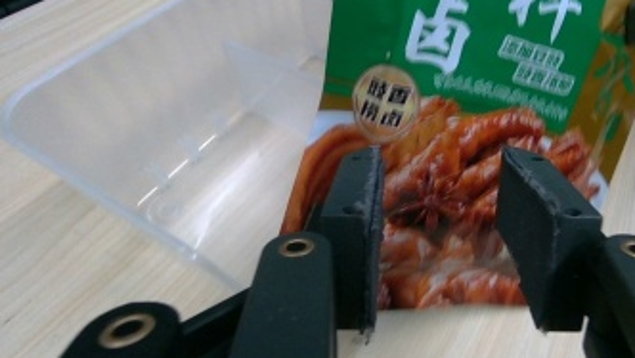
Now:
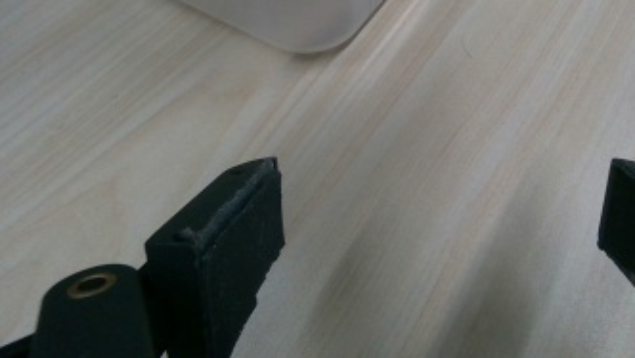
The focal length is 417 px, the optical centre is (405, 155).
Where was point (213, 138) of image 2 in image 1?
out of view
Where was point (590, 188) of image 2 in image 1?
out of view
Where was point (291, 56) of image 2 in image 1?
hidden
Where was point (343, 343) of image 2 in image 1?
out of view
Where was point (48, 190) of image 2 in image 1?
out of view
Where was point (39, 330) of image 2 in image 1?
on the gripper
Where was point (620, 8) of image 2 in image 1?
hidden
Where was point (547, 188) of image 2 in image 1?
out of view
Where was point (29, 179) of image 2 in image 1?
out of view
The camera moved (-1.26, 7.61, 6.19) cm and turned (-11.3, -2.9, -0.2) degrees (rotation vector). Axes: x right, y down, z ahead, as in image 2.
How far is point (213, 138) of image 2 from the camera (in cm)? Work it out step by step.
Same point in image 1: out of view, so can't triangulate
Depth by eye ≈ 14.8 cm
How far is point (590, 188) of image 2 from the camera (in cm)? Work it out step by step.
Same point in image 1: out of view, so can't triangulate
Depth by eye ≈ 14.1 cm
